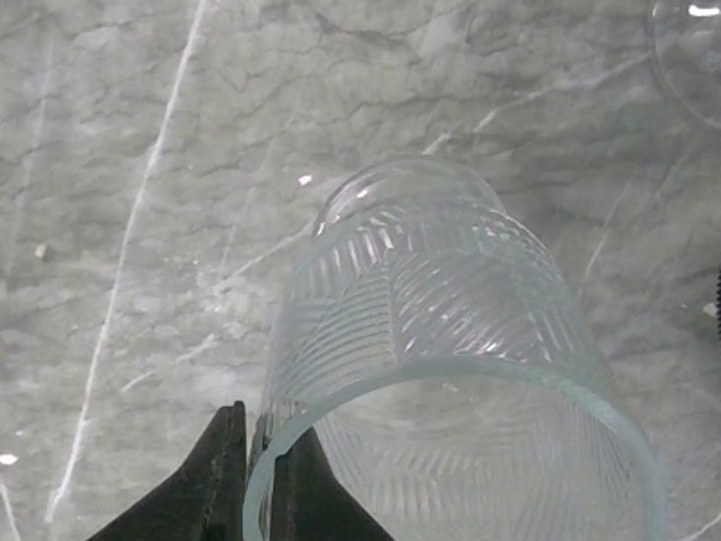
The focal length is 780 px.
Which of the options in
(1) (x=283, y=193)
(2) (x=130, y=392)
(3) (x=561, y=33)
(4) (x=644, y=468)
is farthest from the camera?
(2) (x=130, y=392)

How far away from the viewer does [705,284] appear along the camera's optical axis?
25.3cm

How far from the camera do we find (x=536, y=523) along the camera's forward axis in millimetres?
157

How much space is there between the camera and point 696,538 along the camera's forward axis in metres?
0.284

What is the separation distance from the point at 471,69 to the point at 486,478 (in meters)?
0.126

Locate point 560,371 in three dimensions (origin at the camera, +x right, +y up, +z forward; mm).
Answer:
(32, -16, 128)

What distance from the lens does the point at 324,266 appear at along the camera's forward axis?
16.2 centimetres

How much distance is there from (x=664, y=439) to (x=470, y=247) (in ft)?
0.514

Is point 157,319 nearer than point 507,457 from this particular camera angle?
No

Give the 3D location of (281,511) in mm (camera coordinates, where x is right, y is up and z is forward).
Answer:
(-10, -29, 91)

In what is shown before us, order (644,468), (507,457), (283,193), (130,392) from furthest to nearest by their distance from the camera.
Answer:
(130,392)
(283,193)
(507,457)
(644,468)

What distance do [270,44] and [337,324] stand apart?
12.9 cm

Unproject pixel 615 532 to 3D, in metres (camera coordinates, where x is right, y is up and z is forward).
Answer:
(0.047, -0.049, 0.146)

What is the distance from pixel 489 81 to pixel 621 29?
0.124ft

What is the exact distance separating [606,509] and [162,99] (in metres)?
0.179

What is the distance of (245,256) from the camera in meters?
0.264

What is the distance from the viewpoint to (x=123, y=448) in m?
0.296

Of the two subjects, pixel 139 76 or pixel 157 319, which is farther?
pixel 157 319

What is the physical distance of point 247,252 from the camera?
264mm

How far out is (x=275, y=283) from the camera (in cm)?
26.7

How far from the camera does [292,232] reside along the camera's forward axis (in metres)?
0.260

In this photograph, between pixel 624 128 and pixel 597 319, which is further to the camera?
pixel 597 319

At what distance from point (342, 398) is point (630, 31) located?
0.520 feet
